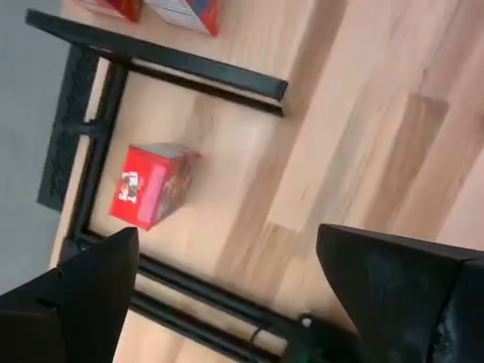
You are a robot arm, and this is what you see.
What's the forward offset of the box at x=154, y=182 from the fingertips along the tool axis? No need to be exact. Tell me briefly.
Estimated 0.19 m.
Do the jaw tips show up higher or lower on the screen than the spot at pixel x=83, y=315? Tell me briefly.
In the 2D image, the jaw tips appear higher than the spot at pixel x=83, y=315.
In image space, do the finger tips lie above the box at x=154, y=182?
No.
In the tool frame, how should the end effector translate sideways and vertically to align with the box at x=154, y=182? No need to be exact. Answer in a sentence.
You'd move 0.05 m left and 0.05 m down.
